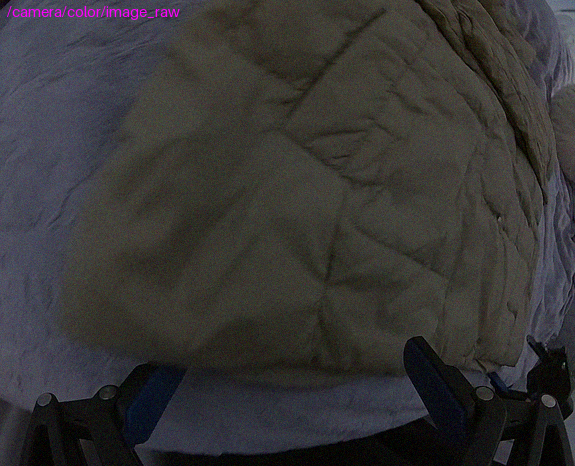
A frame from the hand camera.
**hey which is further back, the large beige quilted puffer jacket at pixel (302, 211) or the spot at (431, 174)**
spot at (431, 174)

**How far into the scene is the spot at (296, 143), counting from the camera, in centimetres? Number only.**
10.6

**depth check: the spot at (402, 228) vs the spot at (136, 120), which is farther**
spot at (402, 228)

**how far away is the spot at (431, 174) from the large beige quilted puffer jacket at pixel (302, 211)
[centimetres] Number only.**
8.6

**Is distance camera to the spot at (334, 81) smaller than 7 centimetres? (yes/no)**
no

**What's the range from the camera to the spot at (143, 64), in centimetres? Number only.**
10.0

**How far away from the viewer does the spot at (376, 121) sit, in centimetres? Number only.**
11.9

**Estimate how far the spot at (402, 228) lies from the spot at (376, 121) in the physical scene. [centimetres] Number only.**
5.8

